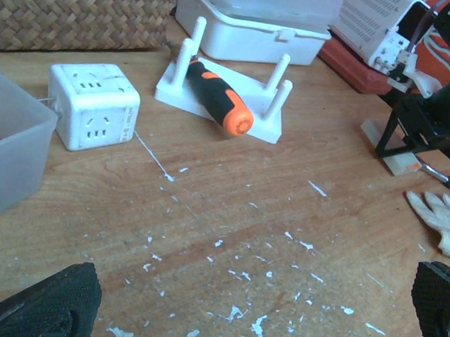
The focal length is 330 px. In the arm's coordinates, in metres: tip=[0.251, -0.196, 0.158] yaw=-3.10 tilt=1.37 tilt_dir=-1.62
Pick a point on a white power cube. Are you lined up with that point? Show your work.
White power cube: pixel (96, 104)
Where the gripper would land, going straight down: below the image
Offset right in the image ~ -0.103 m
Offset up in the image ~ 0.178 m
Image right, in the arm's axes = (cos(yaw), sin(yaw)) = (cos(-3.10), sin(-3.10)) = (-0.999, -0.042)
Image up, in the arm's axes = (-sin(yaw), cos(yaw)) = (0.042, -0.999)
Move = offset right * image right + offset up * image up = -0.103 * (-0.999, -0.042) + 0.178 * (0.042, -0.999) = (0.110, -0.173) m
Goal = tip + move = (0.251, -0.196) + (0.110, -0.173) = (0.361, -0.369) m
Length of the move = sqrt(0.110**2 + (-0.173)**2) = 0.205 m
Lined up (within 0.02 m)? 0.205 >= 0.02, so no
